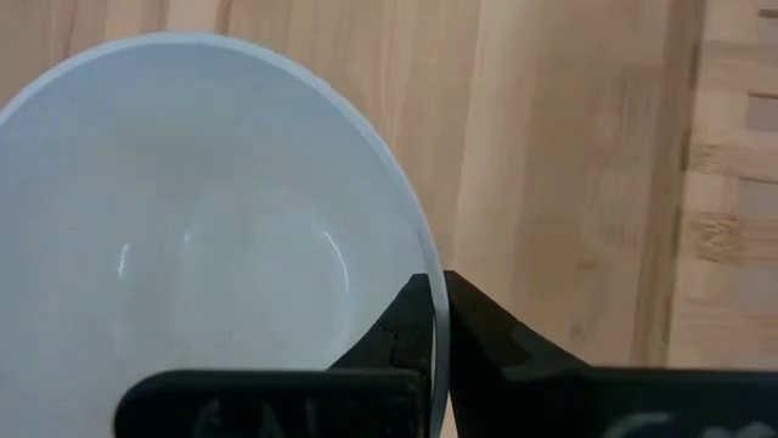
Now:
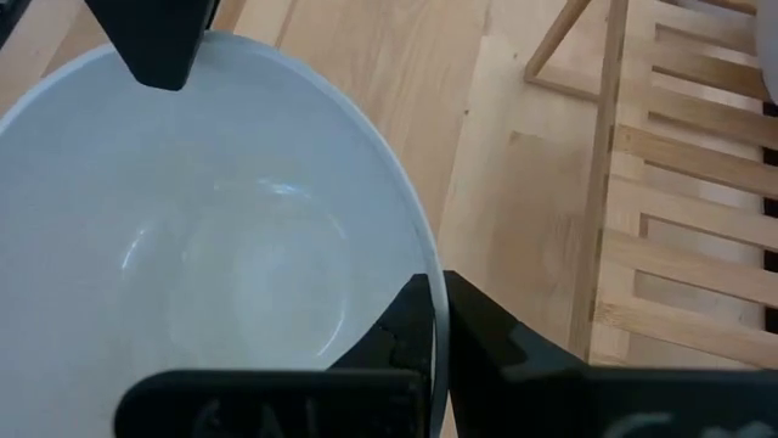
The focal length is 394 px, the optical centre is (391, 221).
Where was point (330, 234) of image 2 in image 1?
[316, 86]
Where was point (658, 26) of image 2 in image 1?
out of view
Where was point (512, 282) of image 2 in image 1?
[558, 158]
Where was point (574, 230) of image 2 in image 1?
[630, 86]
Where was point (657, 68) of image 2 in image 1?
out of view
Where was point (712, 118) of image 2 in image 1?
out of view
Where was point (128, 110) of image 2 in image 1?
out of view
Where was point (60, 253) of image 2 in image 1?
out of view
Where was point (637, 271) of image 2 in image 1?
[750, 97]
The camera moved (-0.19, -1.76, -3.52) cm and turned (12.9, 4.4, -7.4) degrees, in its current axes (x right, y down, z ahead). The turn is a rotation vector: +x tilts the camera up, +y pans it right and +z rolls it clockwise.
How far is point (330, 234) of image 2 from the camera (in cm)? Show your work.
Same point in image 1: (316, 86)
Lens distortion: small
Without the rotation = (316, 86) rotated by (-12.9, -4.4, 7.4) degrees = (301, 168)
Parallax in y = 168 - 234 = -66 px
Pixels from centre = 168 - 221 = -53 px
Depth = (focal length * move down - pixels from centre * move ahead) / parallax = (394 * (-1.76) - (-53) * (-3.52)) / (-66) = (-693.44 - 186.56) / (-66) = -880 / (-66) = 13.3 cm
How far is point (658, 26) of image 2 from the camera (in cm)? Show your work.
Same point in image 1: out of view, so can't triangulate
Estimated depth ~ 20.6 cm
